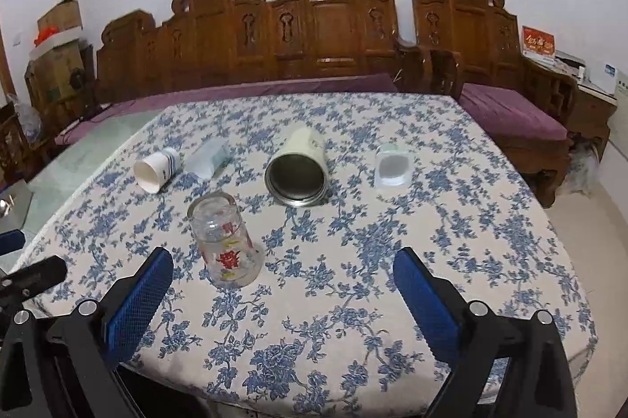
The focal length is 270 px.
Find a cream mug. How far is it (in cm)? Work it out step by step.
Pixel: (298, 169)
Edges: (265, 170), (326, 164)
Span in the image = √((326 - 265)² + (170 - 164)²) = 61 px
Real span ≈ 9.0 cm
Depth = focal length × real span / span in the image = 270 × 9.0 / 61 = 39.8 cm
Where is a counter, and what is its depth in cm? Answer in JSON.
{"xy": [418, 231], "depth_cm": 33.8}
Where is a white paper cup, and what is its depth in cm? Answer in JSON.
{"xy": [156, 169], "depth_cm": 46.4}
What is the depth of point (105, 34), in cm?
155.1
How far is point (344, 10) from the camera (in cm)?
123.9
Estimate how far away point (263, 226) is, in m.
0.388
